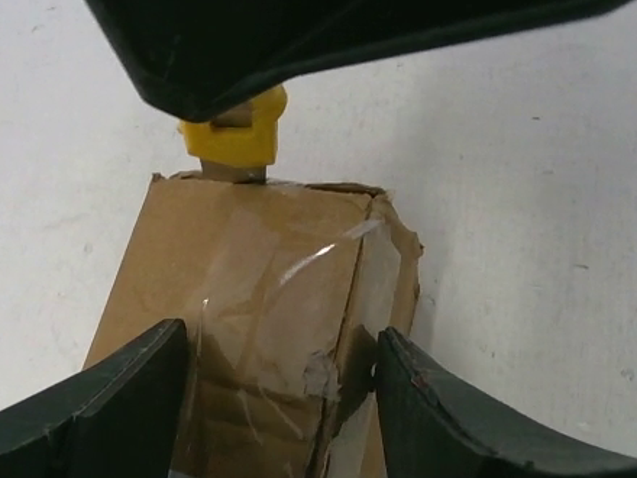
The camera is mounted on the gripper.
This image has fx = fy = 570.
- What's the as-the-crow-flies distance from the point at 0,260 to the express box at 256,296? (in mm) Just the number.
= 201
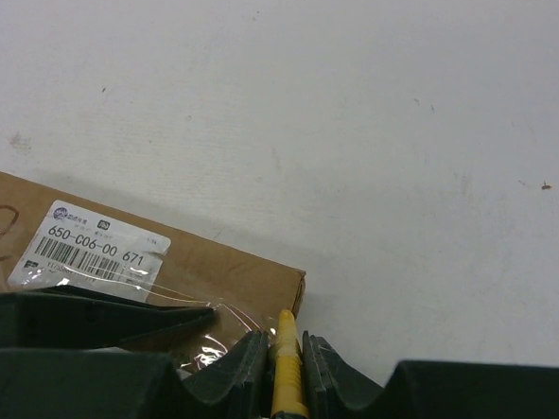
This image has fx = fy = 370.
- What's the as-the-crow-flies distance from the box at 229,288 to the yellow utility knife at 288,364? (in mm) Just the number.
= 99
